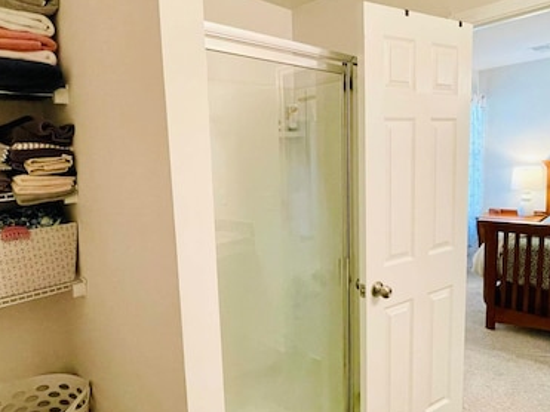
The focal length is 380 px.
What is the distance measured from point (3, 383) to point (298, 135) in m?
1.55

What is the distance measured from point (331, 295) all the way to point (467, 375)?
4.81 ft

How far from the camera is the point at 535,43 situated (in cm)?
413

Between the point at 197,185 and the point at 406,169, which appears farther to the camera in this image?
the point at 406,169

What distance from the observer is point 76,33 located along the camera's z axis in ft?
3.89

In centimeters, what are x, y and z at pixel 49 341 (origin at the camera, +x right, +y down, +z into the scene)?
(-98, 58, 153)

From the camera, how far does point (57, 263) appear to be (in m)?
1.30

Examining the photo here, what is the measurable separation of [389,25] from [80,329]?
171 centimetres

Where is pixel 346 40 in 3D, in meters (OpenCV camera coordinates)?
(0.40, -0.99, 2.36)

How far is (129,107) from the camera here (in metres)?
0.98

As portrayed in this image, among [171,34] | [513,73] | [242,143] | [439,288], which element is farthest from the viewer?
[513,73]

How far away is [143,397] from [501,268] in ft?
10.1

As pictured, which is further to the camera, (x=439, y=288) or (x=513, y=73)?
(x=513, y=73)

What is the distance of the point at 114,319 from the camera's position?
1189mm

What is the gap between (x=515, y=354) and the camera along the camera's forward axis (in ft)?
9.57

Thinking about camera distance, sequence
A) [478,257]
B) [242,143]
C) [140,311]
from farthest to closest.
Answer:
1. [478,257]
2. [242,143]
3. [140,311]

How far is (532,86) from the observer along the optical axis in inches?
199

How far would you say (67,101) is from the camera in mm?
1298

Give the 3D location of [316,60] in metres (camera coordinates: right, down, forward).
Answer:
(0.15, -0.59, 1.58)

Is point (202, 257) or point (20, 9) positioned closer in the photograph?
point (202, 257)

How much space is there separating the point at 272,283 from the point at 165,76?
99 centimetres

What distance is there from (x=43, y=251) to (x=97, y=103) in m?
0.56

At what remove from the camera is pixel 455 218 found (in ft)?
6.24
